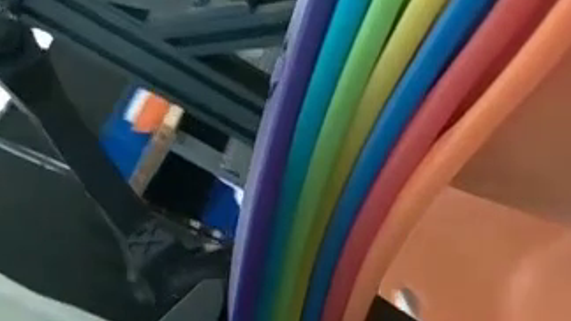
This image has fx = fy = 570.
The 3D distance between pixel (266,78) and the nested cups at (355,189) comes to 253 mm.
The 3D distance between pixel (233,92) and pixel (210,216) comes to 2604 mm.
The 3D distance between pixel (254,129) and pixel (23,233) comes to 2659 mm.
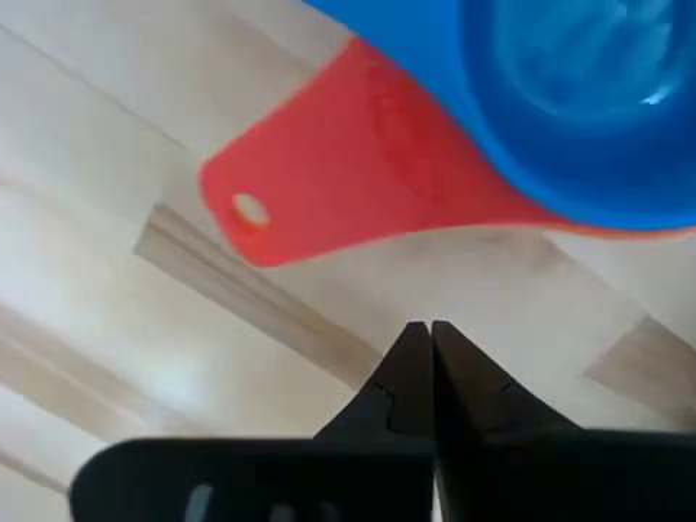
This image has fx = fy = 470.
The 3D distance between pixel (213,52) and pixel (195,305) comes to 87 mm.
The 3D distance between pixel (125,308) and pixel (332,286) comes to 80 mm.
The 3D distance between pixel (22,29) and pixel (490,395) comes to 171 mm.
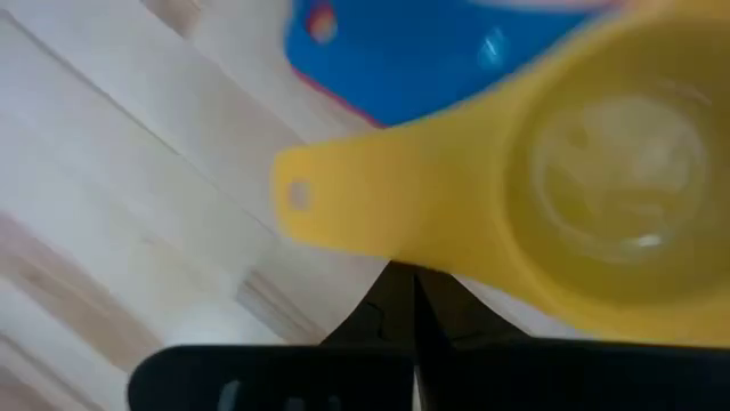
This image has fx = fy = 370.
The 3D distance between pixel (47,58) and pixel (167,162) comes to 73 mm.
The 3D distance between pixel (207,150) and pixel (356,43) comes to 84 mm.
The 3D distance between pixel (39,314) and pixel (297,91) comes to 205 mm.
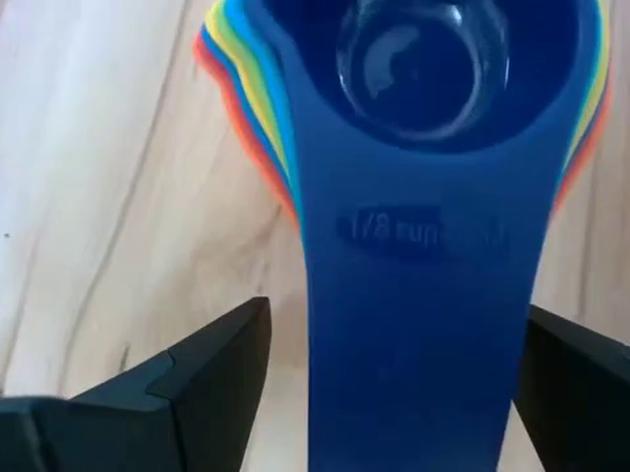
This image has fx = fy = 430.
The 3D distance between the stacked handles at (408,327) and the dark blue cup at (408,79) comes to 46 mm.
The 3D distance between pixel (213,304) and pixel (549,268) comes to 110 mm.
The 3D distance between pixel (466,384) and pixel (95,224) comes to 124 mm.
